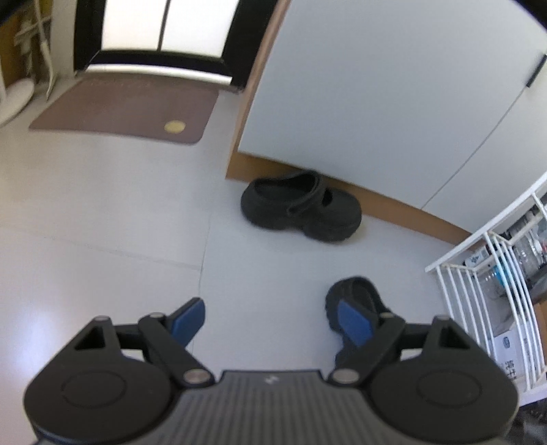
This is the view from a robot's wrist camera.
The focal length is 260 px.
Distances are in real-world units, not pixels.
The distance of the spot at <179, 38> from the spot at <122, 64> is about 9.6 inches.
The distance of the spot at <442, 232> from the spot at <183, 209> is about 30.4 inches.
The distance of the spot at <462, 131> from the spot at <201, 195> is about 23.1 inches.
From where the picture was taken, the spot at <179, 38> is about 26.1 inches away.
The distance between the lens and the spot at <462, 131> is 16.0 inches.
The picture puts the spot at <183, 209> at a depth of 18.7 inches.
